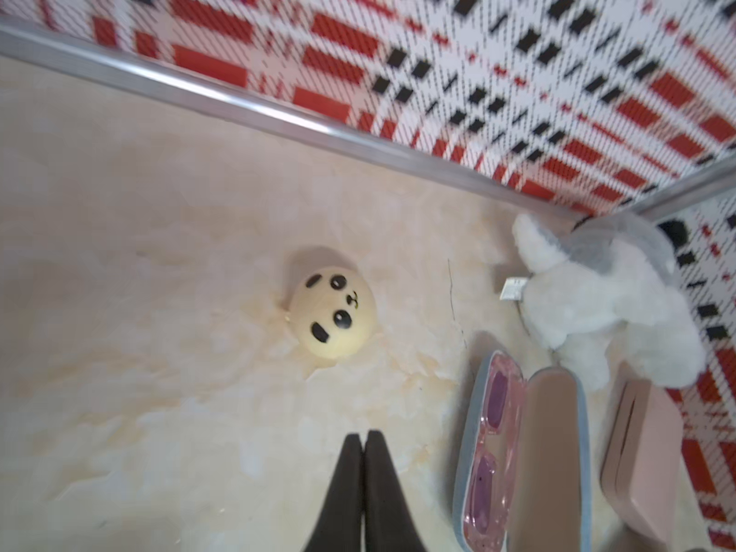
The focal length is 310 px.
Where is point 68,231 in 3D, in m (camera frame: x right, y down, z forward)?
(-0.200, -0.028, 0.202)

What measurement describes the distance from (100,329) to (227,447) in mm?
108

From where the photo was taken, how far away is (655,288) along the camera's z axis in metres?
0.276

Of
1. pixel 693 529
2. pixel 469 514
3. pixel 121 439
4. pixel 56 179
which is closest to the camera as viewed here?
pixel 121 439

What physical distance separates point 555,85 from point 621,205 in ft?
1.007

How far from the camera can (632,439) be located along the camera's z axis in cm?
35.7

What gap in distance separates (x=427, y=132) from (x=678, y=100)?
0.288 m

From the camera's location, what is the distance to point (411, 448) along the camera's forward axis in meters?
0.260

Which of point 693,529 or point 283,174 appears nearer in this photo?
point 283,174

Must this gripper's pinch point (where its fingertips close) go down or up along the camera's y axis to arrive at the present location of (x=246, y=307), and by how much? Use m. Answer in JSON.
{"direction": "up", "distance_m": 0.027}

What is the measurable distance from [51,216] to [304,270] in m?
0.172

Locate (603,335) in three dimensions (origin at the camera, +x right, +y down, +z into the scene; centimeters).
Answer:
(25.6, 6.0, 34.4)

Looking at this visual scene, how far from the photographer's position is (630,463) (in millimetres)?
339

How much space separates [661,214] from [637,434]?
358 millimetres

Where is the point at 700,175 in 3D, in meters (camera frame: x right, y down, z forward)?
(0.496, -0.140, 0.472)

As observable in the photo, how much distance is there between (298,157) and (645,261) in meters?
0.333

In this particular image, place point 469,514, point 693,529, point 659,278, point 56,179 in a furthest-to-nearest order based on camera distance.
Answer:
point 693,529 → point 659,278 → point 469,514 → point 56,179

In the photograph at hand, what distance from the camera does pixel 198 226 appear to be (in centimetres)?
24.0

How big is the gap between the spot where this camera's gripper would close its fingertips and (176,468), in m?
0.161

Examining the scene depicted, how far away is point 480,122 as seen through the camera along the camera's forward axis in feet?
1.298

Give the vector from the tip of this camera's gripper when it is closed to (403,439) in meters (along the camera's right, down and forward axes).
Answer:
(0.032, 0.077, 0.165)

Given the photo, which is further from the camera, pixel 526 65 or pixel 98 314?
pixel 526 65

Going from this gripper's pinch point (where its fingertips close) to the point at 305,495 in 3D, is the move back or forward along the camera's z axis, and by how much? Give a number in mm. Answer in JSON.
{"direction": "forward", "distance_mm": 121}

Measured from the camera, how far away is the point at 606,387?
40.1cm

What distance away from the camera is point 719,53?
1.040ft

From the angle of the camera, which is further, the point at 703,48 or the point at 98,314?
the point at 703,48

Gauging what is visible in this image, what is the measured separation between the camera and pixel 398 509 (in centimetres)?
6.6
